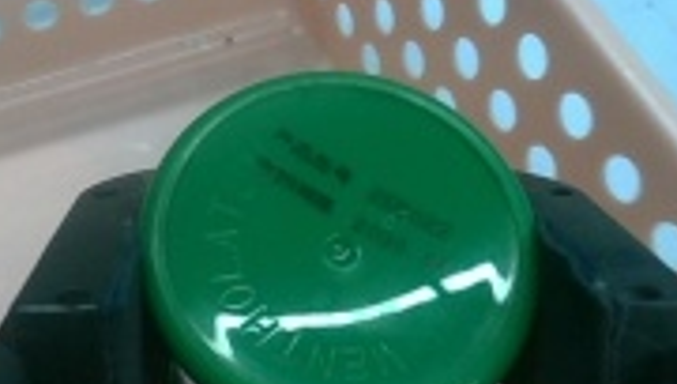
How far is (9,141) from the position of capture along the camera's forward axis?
213 mm

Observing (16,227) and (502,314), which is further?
(16,227)

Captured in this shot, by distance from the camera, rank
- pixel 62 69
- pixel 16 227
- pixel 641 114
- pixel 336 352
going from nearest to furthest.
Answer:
pixel 336 352
pixel 641 114
pixel 16 227
pixel 62 69

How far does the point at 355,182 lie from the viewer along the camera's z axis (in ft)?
0.261

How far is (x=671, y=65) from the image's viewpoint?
0.857ft

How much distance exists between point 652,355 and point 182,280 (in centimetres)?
4.5

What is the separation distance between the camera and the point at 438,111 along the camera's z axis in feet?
0.274

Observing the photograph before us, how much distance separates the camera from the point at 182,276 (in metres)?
0.075

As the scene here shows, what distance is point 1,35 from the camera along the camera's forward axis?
20.8 centimetres

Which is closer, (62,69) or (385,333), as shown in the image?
(385,333)

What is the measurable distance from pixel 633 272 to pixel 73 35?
17.5 cm

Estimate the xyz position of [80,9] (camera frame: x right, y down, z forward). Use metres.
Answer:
(-0.067, -0.047, 0.214)

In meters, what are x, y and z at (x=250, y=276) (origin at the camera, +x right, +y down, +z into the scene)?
(-0.008, 0.008, 0.074)

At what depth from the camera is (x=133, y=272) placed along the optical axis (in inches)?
3.14

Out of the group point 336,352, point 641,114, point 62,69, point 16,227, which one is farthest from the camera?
point 62,69

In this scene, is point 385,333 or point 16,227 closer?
point 385,333

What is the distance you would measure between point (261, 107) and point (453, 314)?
0.090 ft

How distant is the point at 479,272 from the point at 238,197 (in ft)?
0.078

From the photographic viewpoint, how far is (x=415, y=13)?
0.635 feet

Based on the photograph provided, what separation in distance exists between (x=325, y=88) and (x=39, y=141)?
153mm

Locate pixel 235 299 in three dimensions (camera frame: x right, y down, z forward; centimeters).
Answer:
(-0.9, 1.0, 7.3)

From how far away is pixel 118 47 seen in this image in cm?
22.8
